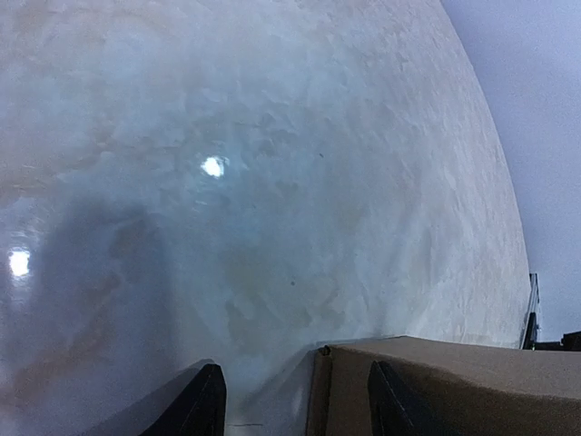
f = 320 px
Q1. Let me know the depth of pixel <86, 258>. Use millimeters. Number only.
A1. 78

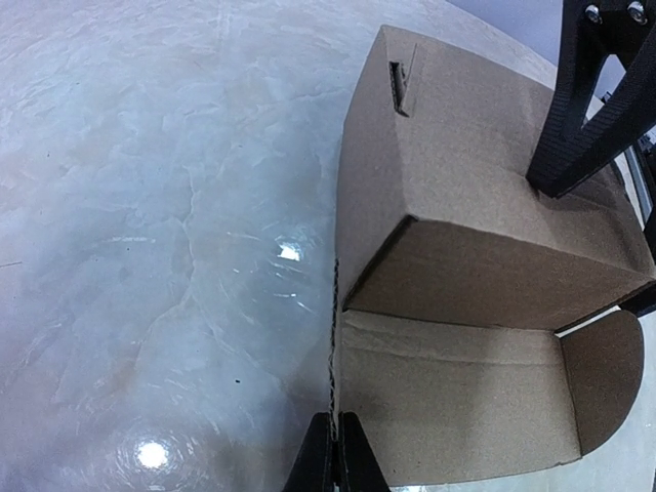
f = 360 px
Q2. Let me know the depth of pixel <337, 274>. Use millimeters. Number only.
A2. 131

